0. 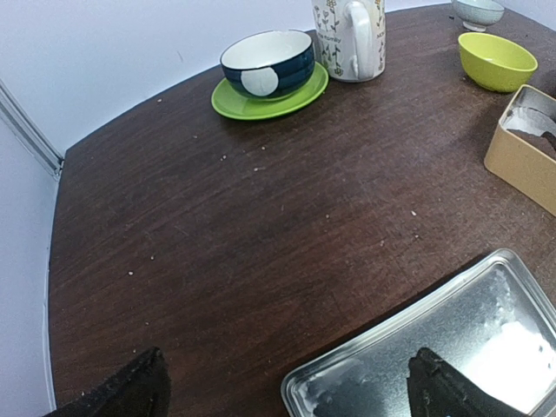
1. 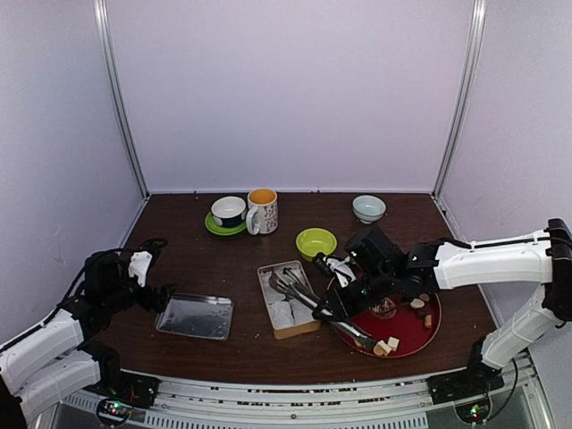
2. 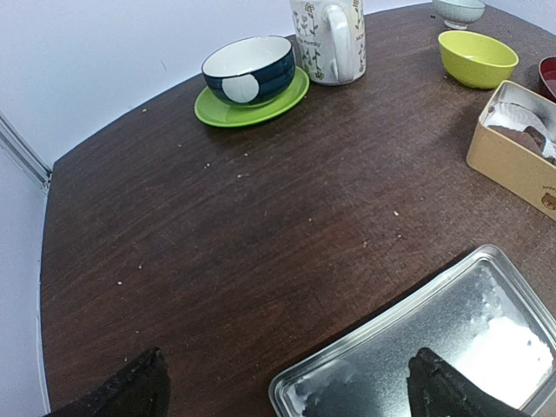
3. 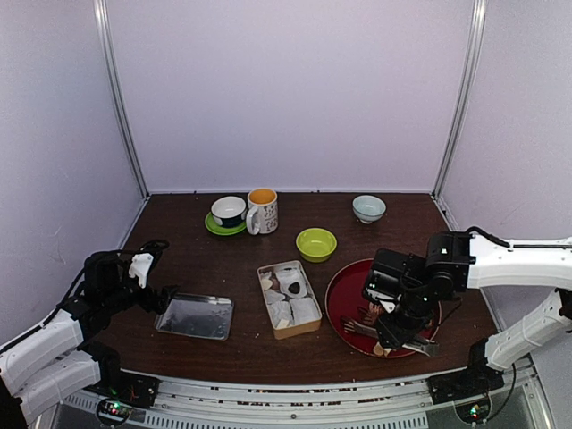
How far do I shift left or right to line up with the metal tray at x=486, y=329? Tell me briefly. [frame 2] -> Looks like 13.7 cm to the right.
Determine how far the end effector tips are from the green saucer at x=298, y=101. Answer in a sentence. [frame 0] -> The green saucer at x=298, y=101 is 29.8 cm away.
